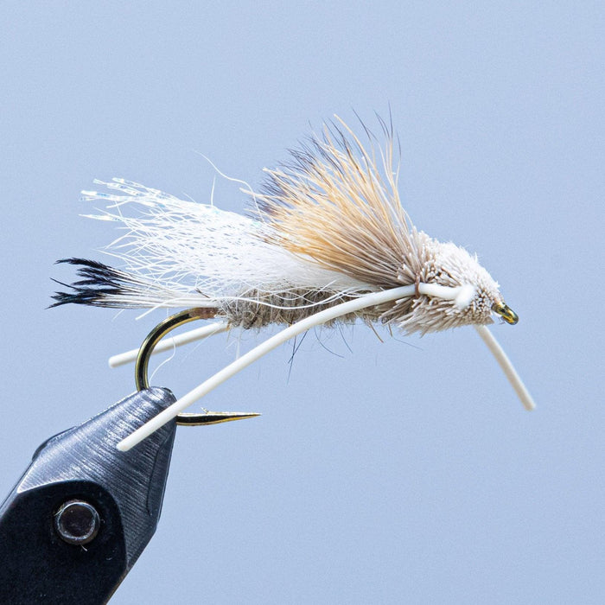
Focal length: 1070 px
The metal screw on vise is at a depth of 0.065 m.
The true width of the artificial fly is 0.012 m.
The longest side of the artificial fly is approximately 0.028 m.
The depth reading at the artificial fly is 0.070 m.
